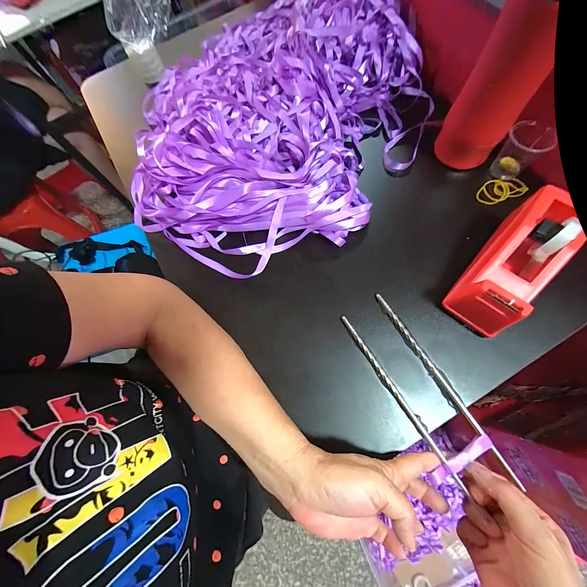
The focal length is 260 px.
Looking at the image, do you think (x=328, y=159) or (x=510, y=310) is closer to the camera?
(x=510, y=310)

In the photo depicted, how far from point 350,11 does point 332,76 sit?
94 mm

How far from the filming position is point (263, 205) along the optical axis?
0.34 meters

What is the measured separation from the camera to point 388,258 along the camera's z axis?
1.796 ft

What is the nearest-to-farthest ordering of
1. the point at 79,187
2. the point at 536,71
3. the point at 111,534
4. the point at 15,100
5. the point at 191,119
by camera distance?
the point at 111,534 < the point at 536,71 < the point at 191,119 < the point at 15,100 < the point at 79,187

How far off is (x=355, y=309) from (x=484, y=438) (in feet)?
1.34

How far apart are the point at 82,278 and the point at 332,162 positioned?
0.31 meters

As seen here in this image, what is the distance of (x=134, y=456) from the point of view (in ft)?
0.69

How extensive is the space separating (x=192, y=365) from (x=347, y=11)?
0.55 meters

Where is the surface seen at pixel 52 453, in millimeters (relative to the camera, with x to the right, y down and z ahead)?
(-155, 103, 167)

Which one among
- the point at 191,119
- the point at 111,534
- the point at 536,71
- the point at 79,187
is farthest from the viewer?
the point at 79,187

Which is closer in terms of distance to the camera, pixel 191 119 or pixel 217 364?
pixel 217 364

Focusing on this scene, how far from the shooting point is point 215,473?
0.32m

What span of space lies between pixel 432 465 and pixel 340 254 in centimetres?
41.2

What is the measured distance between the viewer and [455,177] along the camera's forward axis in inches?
16.22

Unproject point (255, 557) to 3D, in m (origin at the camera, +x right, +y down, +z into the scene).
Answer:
(-0.126, 0.883, 0.863)

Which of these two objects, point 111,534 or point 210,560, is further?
point 210,560

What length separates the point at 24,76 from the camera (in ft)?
2.82

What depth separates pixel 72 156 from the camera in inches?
40.39

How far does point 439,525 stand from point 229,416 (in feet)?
2.14

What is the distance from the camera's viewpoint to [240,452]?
23.8 cm

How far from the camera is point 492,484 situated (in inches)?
8.74

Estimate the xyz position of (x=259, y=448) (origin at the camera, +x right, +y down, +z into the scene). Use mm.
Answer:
(-30, 135, 226)
